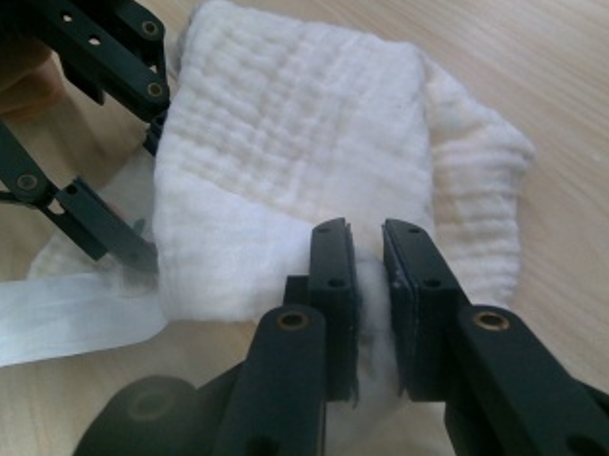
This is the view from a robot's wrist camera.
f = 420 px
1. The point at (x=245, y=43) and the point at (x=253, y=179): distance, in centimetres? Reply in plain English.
Roughly 4.3 cm in a straight line.
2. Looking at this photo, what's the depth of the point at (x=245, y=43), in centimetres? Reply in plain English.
Estimated at 12.3 cm.
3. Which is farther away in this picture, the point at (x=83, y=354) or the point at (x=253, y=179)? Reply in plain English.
The point at (x=83, y=354) is more distant.
